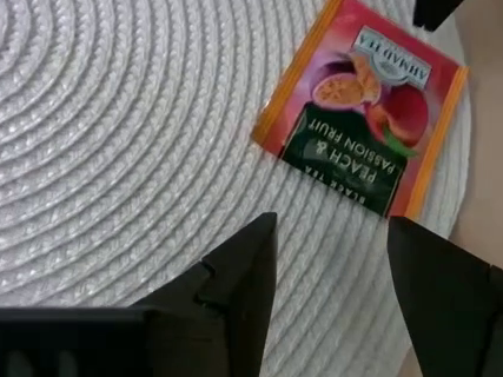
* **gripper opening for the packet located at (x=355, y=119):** 0.067 m
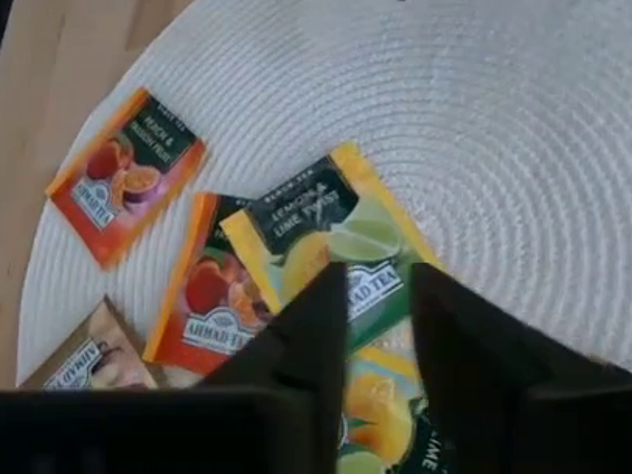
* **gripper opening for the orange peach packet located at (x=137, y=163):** 0.074 m
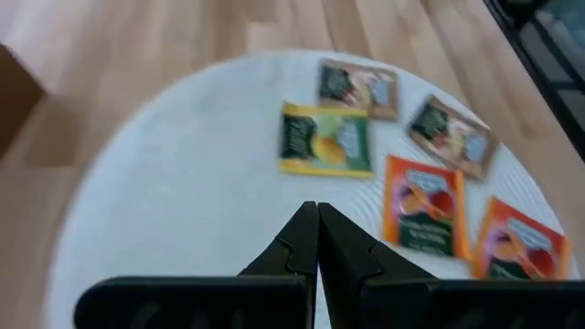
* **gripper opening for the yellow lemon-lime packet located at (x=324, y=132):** 0.077 m
